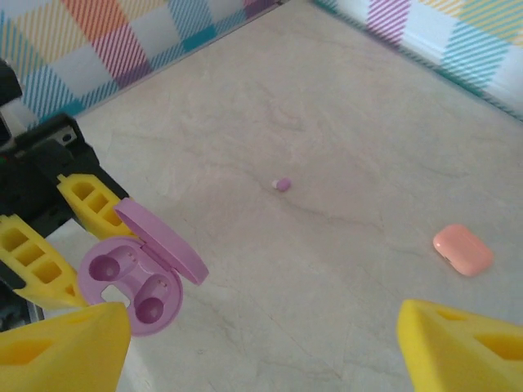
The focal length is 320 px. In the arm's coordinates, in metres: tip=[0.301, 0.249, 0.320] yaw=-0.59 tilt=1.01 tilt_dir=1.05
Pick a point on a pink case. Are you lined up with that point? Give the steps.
Pink case: at (456, 244)
Spot straight below the gripper: (294, 373)
Offset right in the image ~ 0.200 m
Offset up in the image ~ 0.131 m
Image right, in the arm's axes = (cos(yaw), sin(yaw)) = (cos(-0.59), sin(-0.59)) = (0.831, -0.556)
Image up, in the arm's axes = (-sin(yaw), cos(yaw)) = (0.556, 0.831)
Move = offset right * image right + offset up * image up = 0.200 * (0.831, -0.556) + 0.131 * (0.556, 0.831) = (0.239, -0.002) m
Goal = tip + move = (0.301, 0.249) + (0.239, -0.002) = (0.540, 0.247) m
Length of the move = sqrt(0.239**2 + (-0.002)**2) = 0.239 m
Lined up (within 0.02 m)? 0.239 >= 0.02, so no
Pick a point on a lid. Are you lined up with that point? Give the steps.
Lid: at (158, 237)
Spot straight below the gripper: (294, 373)
Offset right in the image ~ -0.052 m
Offset up in the image ~ 0.045 m
Image right, in the arm's axes = (cos(yaw), sin(yaw)) = (cos(-0.59), sin(-0.59)) = (0.831, -0.556)
Image up, in the arm's axes = (-sin(yaw), cos(yaw)) = (0.556, 0.831)
Move = offset right * image right + offset up * image up = -0.052 * (0.831, -0.556) + 0.045 * (0.556, 0.831) = (-0.018, 0.066) m
Goal = tip + move = (0.301, 0.249) + (-0.018, 0.066) = (0.283, 0.315) m
Length of the move = sqrt((-0.018)**2 + 0.066**2) = 0.068 m
Lined up (within 0.02 m)? 0.068 >= 0.02, so no
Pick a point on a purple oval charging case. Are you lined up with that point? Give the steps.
Purple oval charging case: at (142, 265)
Spot straight below the gripper: (294, 373)
Offset right in the image ~ -0.072 m
Offset up in the image ~ 0.041 m
Image right, in the arm's axes = (cos(yaw), sin(yaw)) = (cos(-0.59), sin(-0.59)) = (0.831, -0.556)
Image up, in the arm's axes = (-sin(yaw), cos(yaw)) = (0.556, 0.831)
Move = offset right * image right + offset up * image up = -0.072 * (0.831, -0.556) + 0.041 * (0.556, 0.831) = (-0.037, 0.074) m
Goal = tip + move = (0.301, 0.249) + (-0.037, 0.074) = (0.264, 0.323) m
Length of the move = sqrt((-0.037)**2 + 0.074**2) = 0.083 m
Lined up (within 0.02 m)? 0.083 >= 0.02, so no
